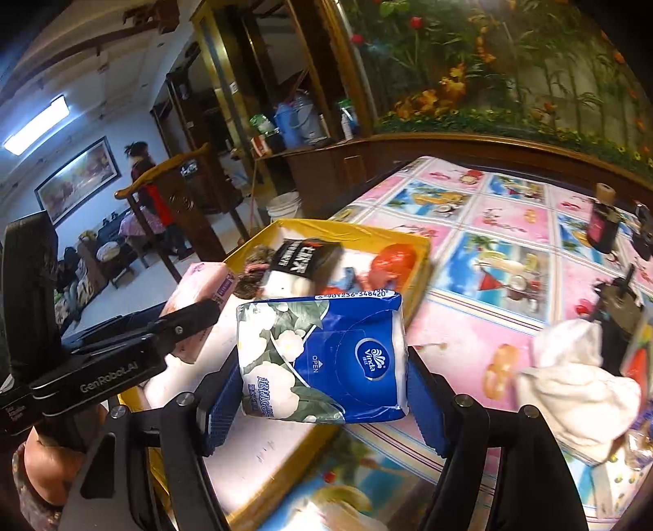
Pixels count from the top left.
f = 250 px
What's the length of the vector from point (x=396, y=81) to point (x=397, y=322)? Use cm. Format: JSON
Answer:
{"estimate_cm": 150.9}
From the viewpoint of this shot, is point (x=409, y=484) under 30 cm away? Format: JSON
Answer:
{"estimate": true}
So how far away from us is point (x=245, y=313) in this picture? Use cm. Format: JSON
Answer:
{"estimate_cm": 10.8}
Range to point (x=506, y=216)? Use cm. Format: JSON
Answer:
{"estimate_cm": 31.2}
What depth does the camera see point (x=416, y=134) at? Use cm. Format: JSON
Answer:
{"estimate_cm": 109.6}
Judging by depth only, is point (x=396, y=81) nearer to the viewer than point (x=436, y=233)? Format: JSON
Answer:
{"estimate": false}
